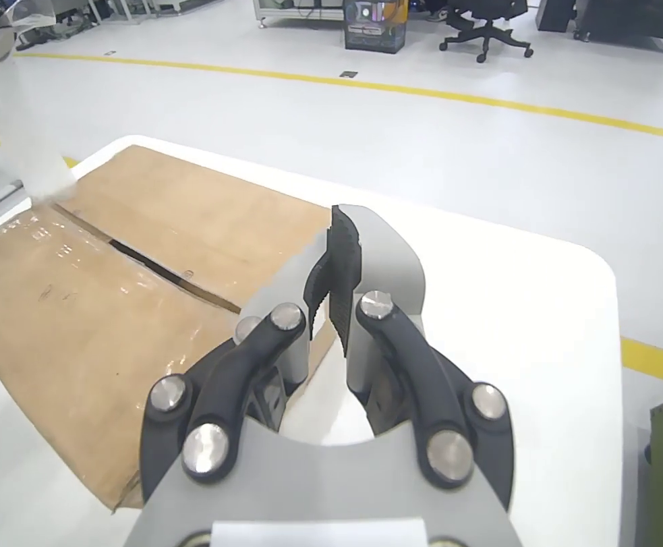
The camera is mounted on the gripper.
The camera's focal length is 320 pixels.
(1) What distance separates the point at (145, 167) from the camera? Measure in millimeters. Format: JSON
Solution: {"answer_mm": 347}
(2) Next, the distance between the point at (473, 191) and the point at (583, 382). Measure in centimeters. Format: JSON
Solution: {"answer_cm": 120.2}
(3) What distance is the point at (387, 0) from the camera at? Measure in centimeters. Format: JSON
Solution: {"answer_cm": 215.2}
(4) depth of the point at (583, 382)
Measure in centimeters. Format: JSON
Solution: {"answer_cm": 33.1}
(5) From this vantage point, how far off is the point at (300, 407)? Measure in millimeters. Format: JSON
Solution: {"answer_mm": 350}
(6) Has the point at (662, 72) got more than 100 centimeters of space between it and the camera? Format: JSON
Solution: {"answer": true}
